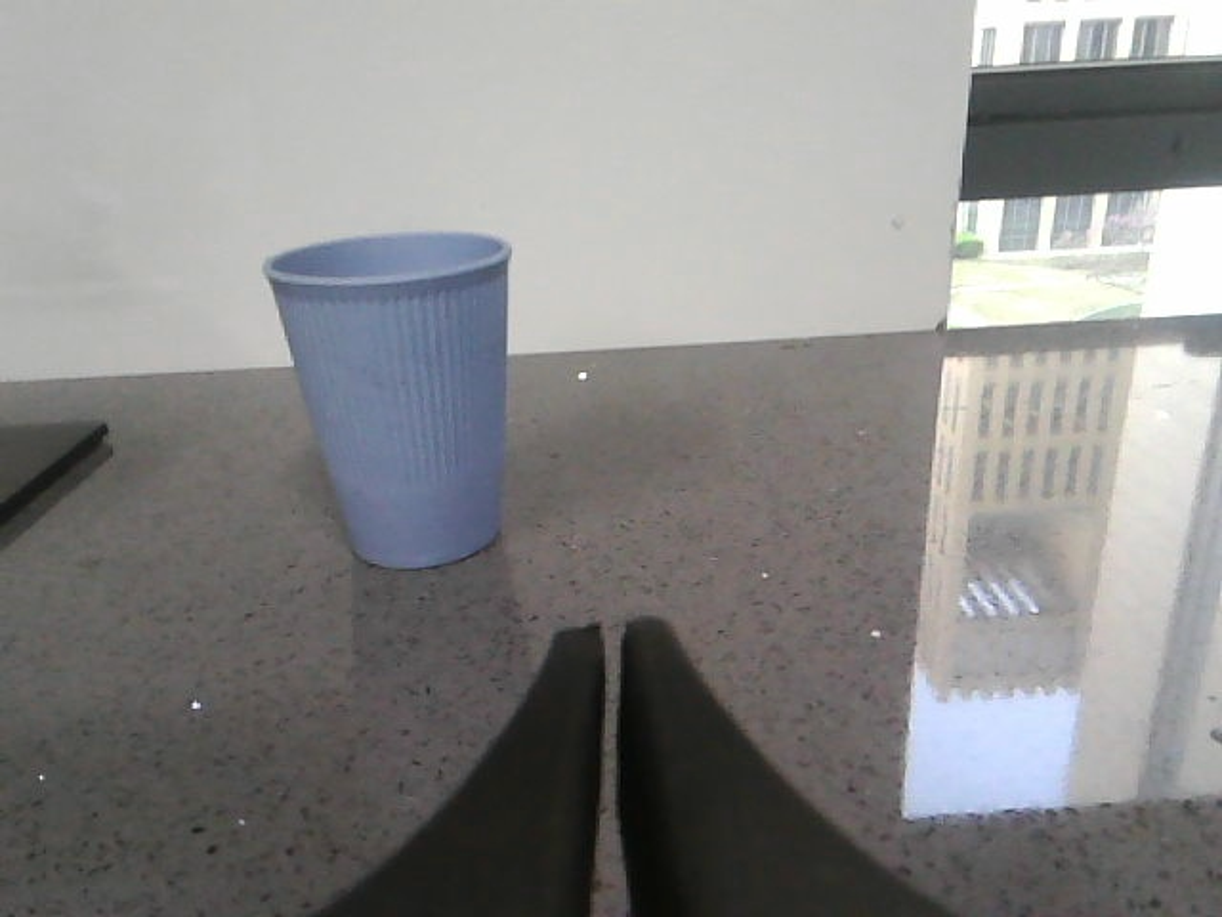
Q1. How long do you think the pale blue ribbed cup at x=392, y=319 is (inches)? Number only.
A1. 4.9

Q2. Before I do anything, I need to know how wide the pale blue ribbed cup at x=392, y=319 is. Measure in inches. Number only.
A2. 2.6

